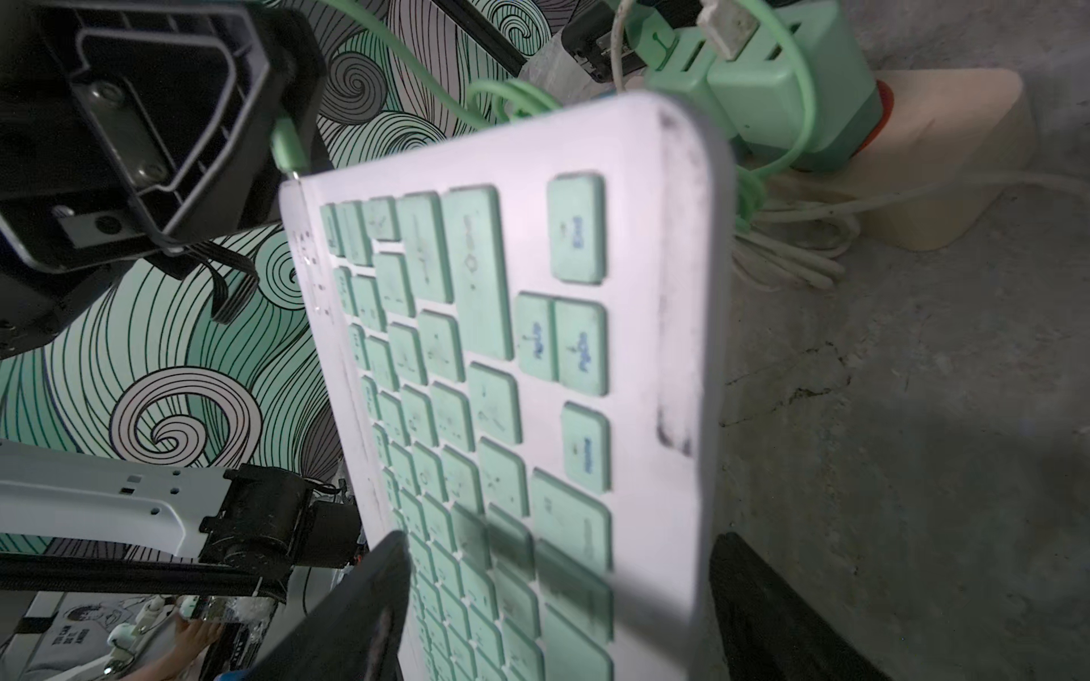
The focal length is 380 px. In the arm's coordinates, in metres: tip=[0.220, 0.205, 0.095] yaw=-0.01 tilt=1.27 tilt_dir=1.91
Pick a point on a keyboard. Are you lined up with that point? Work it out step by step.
Keyboard: pixel (531, 353)
Going straight down, the gripper lands at: (556, 554)
Offset right in the picture ≈ 0.036 m, after correcting for the viewing angle (in raw pixels, the point is left of the landing spot)
Offset up in the picture ≈ 0.020 m
Picture right, in the arm's axes = (cos(yaw), sin(yaw)) = (cos(-0.01), sin(-0.01)) = (1.000, -0.010)
Picture up, in the arm's axes = (-sin(yaw), cos(yaw)) = (0.010, 1.000)
Move = offset right · picture right + offset up · picture up = 0.036 · (1.000, -0.010) + 0.020 · (0.010, 1.000) = (0.036, 0.020) m
Target = tip + move = (0.220, 0.205) + (0.036, 0.020) = (0.256, 0.225) m
Distance to move = √(0.036² + 0.020²) = 0.041 m
Lined up (within 0.02 m)? 0.041 ≥ 0.02, so no
